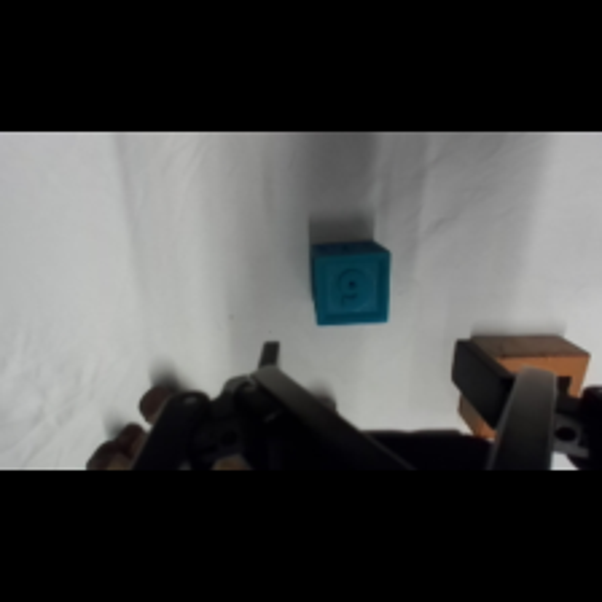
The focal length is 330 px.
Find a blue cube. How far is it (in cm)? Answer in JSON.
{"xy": [350, 280], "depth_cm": 24.7}
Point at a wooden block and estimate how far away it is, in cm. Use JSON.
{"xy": [560, 356], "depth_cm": 27.6}
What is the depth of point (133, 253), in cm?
28.6
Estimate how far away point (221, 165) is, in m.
0.264
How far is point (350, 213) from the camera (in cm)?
27.6
